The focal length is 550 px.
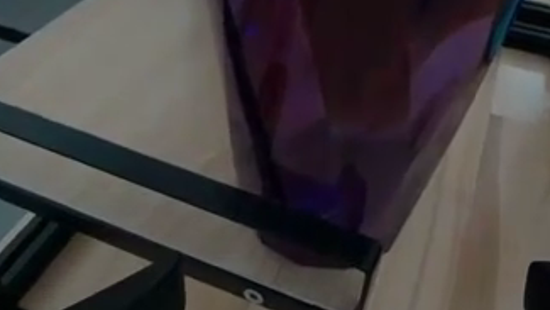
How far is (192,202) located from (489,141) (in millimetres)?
353

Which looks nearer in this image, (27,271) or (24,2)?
(27,271)

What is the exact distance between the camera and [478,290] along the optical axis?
0.34 meters

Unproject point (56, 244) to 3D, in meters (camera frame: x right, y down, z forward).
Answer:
(-0.139, 0.058, 0.359)

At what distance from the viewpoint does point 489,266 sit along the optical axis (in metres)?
0.35

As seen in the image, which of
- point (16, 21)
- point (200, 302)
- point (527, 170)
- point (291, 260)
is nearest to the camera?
point (291, 260)

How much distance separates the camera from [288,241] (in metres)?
0.15

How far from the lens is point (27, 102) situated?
0.798ft

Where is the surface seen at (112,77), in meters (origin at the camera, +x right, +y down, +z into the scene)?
(-0.073, -0.035, 0.258)

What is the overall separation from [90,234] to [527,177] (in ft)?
1.12

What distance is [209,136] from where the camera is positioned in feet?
0.75

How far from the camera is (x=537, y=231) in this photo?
1.237 ft

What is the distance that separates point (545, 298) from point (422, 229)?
0.29 meters

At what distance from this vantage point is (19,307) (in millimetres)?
329

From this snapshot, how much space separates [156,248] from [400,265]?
21.1 cm

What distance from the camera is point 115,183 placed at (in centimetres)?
20.6

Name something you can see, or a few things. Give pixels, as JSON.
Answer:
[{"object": "tumbler", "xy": [347, 56]}]

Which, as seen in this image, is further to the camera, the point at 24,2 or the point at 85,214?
the point at 24,2
